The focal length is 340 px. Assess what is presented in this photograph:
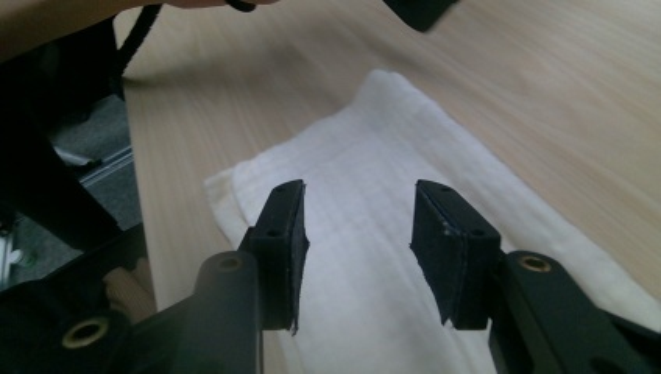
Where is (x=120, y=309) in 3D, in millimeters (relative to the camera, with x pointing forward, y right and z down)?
(266, -165, 97)

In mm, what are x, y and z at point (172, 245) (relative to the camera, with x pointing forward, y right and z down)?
(197, -92, 34)

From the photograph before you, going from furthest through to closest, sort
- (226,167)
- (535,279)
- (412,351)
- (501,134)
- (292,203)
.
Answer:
1. (226,167)
2. (501,134)
3. (412,351)
4. (292,203)
5. (535,279)

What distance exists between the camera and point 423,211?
9.0cm

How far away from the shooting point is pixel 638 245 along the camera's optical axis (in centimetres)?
14.1

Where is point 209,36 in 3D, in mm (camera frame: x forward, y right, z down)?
(317, -113, -141)

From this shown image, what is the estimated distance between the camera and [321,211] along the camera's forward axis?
0.601 ft

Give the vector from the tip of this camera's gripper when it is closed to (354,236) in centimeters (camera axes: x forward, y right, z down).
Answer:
(5.9, 0.4, 1.8)

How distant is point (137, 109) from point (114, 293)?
15.4 cm

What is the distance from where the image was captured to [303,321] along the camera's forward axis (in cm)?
15.4

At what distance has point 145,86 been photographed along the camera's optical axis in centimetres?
29.5

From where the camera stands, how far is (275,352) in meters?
0.150

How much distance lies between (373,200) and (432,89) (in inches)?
3.46

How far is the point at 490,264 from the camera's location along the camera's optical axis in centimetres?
7.0

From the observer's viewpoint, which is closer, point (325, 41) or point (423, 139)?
point (423, 139)

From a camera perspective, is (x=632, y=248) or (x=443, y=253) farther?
(x=632, y=248)

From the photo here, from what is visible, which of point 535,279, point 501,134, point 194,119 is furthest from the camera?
point 194,119

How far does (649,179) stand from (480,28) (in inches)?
5.53

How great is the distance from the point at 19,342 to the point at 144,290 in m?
0.077

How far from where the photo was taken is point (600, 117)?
17.8 centimetres

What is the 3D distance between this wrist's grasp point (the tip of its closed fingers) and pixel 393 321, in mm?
64

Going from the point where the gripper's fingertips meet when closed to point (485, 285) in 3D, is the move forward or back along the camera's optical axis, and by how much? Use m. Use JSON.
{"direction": "back", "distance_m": 0.042}

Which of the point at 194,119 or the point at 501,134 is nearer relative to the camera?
the point at 501,134

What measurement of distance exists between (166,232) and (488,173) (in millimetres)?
185

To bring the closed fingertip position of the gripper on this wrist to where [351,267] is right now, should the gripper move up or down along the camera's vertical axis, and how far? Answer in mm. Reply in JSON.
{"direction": "down", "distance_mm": 32}

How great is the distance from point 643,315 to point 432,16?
0.146m

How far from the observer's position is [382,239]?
16.6 cm
